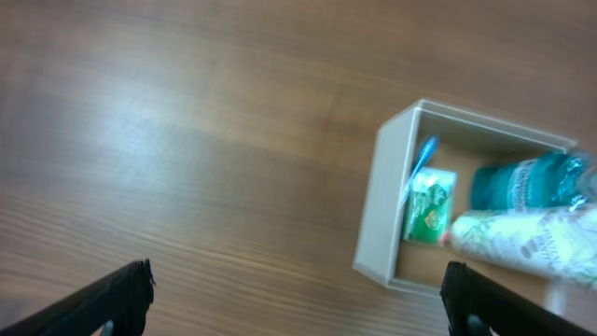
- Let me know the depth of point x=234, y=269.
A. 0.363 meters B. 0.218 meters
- A. 0.363 meters
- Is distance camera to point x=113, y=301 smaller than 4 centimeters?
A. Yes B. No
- B. No
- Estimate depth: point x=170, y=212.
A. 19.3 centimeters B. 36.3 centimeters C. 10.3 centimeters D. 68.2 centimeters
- B. 36.3 centimeters
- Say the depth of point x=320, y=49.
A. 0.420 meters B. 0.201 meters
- A. 0.420 meters
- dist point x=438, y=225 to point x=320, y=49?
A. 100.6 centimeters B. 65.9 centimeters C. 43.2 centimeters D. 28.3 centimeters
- D. 28.3 centimeters
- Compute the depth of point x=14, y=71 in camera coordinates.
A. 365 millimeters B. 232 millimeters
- A. 365 millimeters
